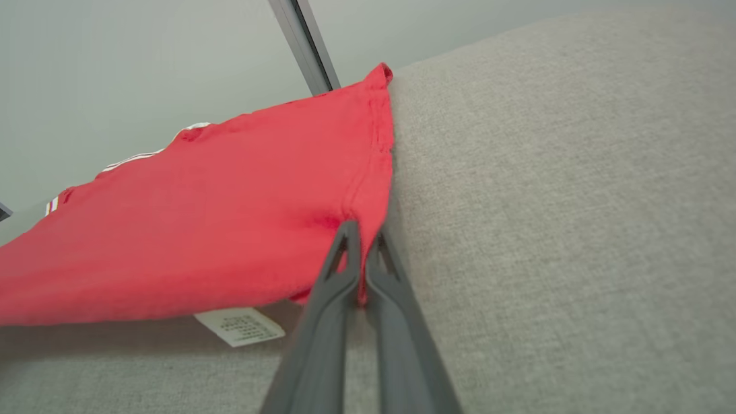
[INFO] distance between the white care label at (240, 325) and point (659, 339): 17.0 cm
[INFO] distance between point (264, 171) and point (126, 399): 16.4 cm
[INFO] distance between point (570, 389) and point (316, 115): 27.1 cm
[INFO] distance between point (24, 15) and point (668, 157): 95.2 cm
